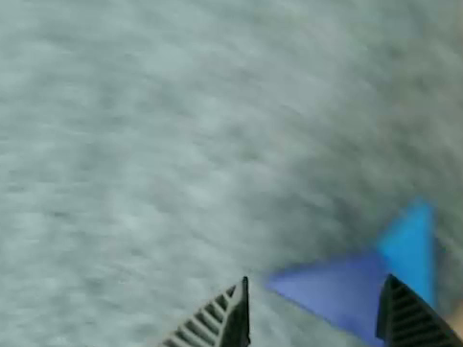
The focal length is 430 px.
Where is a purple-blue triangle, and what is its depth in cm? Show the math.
Position in the image: (339, 289)
Edges: (323, 317), (357, 254)
Span in pixels = √((357 - 323)² + (317 - 254)²) = 72 px
Real span ≈ 2.7 cm
Distance = focal length · real span / span in pixels = 430 · 2.7 / 72 = 16.1 cm
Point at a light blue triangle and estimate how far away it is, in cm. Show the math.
Position in the image: (407, 245)
Edges: (382, 254), (433, 253)
Span in pixels = √((433 - 382)² + (254 - 253)²) = 51 px
Real span ≈ 2.0 cm
Distance = focal length · real span / span in pixels = 430 · 2.0 / 51 = 16.9 cm
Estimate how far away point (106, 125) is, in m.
0.171
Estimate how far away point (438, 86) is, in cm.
17.0
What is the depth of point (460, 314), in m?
0.167
